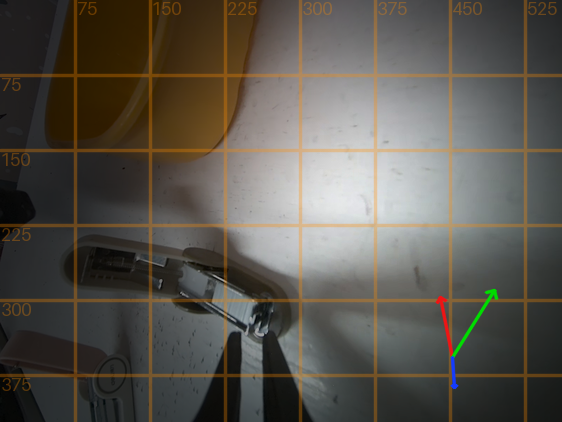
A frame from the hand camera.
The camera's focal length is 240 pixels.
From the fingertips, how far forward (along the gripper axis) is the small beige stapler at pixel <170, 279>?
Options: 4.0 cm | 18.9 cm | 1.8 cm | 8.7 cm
4.0 cm
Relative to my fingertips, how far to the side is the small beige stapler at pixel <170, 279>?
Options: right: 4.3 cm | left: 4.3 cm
left: 4.3 cm
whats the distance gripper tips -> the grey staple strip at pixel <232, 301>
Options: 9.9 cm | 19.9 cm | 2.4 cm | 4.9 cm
2.4 cm
